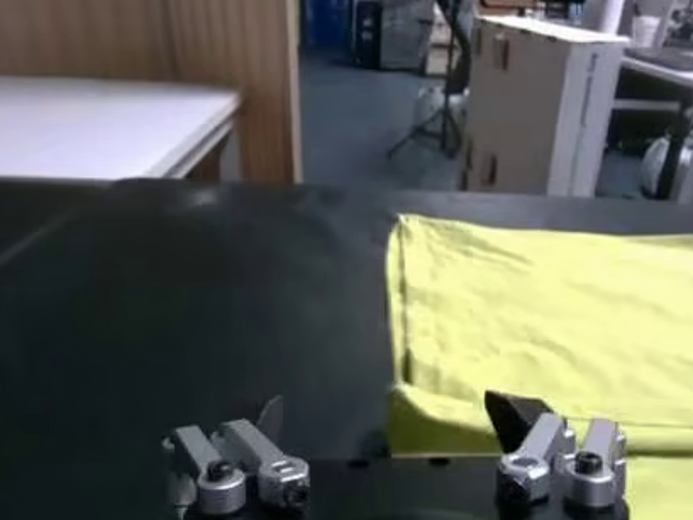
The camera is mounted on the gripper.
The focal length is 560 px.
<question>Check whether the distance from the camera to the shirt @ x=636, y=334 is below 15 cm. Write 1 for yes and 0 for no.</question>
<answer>0</answer>
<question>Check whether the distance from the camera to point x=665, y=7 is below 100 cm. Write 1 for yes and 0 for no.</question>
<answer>0</answer>
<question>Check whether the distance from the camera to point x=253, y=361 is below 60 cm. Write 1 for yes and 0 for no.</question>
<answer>1</answer>
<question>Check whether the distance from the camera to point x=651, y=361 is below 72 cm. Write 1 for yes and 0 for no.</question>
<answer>1</answer>
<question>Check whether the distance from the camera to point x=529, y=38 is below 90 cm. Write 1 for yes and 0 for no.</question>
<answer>0</answer>
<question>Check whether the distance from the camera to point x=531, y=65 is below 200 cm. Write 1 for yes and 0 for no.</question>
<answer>1</answer>
